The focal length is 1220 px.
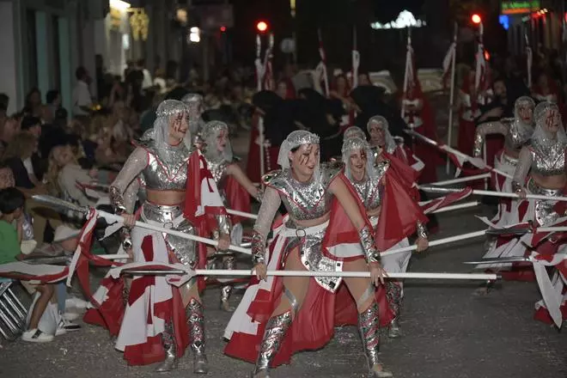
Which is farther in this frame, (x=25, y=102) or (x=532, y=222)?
(x=25, y=102)

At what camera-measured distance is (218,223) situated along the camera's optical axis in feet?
28.3

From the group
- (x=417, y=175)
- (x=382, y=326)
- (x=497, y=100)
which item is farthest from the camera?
(x=497, y=100)

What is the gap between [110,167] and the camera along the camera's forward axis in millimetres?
14172

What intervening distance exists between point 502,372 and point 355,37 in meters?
13.8

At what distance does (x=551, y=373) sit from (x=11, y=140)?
278 inches

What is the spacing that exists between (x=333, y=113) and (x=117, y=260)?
6818mm

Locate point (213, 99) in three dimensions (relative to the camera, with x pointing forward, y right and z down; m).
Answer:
(28.22, -1.62, -2.08)

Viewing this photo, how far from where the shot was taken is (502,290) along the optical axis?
440 inches

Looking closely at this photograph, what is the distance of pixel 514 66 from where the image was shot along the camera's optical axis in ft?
85.9

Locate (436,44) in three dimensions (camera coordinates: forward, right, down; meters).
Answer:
(41.19, 5.18, -4.89)

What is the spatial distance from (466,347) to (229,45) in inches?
1852

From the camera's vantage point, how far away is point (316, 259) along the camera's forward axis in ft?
26.3

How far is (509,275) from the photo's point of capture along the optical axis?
11531 mm

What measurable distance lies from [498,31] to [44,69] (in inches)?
1005

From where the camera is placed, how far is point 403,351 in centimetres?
886

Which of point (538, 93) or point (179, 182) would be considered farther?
point (538, 93)

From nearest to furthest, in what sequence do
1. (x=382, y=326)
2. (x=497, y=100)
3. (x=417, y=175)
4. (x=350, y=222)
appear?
(x=350, y=222)
(x=382, y=326)
(x=417, y=175)
(x=497, y=100)

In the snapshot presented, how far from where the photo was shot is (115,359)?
8.89 meters

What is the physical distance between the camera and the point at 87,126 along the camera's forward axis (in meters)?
16.3

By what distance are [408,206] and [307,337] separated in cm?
154

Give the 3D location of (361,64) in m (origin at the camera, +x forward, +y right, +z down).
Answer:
(39.44, 2.51, -4.01)

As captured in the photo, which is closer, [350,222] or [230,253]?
[350,222]
